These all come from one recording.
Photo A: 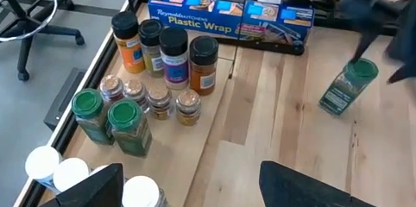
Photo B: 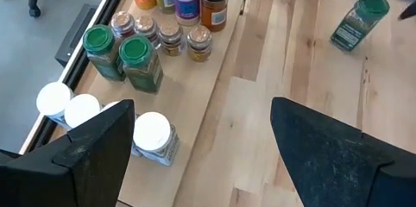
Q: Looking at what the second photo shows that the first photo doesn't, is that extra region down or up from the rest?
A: Down
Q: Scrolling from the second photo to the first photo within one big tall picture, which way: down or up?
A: Up
